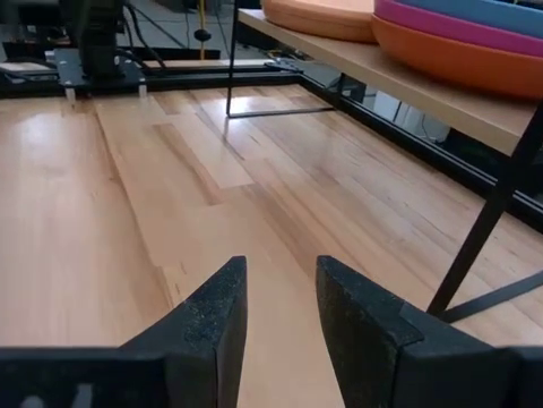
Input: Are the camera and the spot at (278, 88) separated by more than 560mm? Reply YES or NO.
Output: YES
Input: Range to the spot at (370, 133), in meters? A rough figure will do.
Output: 0.59m
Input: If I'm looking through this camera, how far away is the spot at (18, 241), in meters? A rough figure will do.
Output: 0.29m
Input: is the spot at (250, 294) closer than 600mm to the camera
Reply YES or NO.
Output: YES
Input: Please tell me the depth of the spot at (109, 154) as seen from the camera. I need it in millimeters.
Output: 421mm
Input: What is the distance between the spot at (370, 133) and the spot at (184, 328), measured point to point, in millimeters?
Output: 571mm
